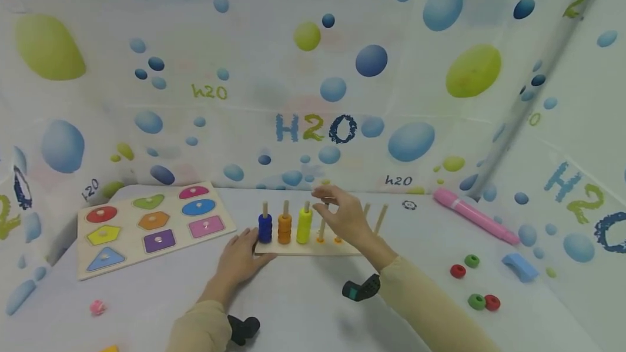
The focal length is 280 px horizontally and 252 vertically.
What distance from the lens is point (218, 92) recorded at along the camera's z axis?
0.627 meters

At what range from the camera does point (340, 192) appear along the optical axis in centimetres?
49.5

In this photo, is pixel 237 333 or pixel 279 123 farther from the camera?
pixel 279 123

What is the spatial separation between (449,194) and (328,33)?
0.568 meters

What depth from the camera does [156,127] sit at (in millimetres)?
661

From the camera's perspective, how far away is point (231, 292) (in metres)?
0.476

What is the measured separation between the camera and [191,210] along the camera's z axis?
0.682m

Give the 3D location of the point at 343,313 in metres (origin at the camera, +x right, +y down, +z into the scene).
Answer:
(0.055, 0.276, 0.509)

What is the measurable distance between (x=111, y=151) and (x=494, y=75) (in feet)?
3.099

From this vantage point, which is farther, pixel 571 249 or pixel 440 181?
pixel 440 181

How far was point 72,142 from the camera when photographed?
62.3cm

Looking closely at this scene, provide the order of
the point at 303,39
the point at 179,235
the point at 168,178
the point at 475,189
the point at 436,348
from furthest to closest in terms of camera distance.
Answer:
the point at 475,189 → the point at 168,178 → the point at 179,235 → the point at 303,39 → the point at 436,348

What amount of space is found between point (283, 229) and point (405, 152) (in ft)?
1.302

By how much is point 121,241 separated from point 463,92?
2.747ft

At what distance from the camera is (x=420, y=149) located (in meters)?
0.750

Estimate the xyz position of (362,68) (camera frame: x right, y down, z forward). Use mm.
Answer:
(107, -257, 603)

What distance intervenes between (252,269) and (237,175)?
1.061 ft

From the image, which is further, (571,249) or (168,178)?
(168,178)

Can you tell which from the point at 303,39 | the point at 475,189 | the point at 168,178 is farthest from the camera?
the point at 475,189

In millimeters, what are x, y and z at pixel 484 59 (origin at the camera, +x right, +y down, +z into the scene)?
(373, -282, 609)

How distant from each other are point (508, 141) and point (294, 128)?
0.569m

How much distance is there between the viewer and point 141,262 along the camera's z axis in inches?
21.84

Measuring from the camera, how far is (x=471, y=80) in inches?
25.09
